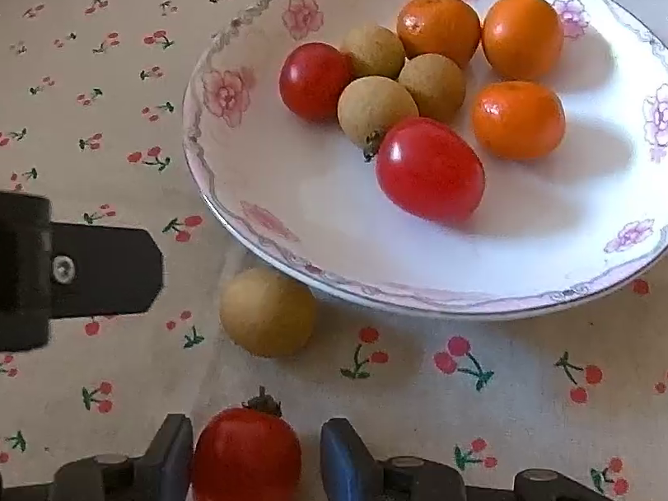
Which horizontal direction in the frame leads the cherry tomato @ <433, 175> to the white flowered plate @ <561, 227>? Format: JSON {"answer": "right"}
From what you can see, is the cherry tomato @ <433, 175> narrow enough to fit between fingers opened to 6 cm? Format: JSON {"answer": true}
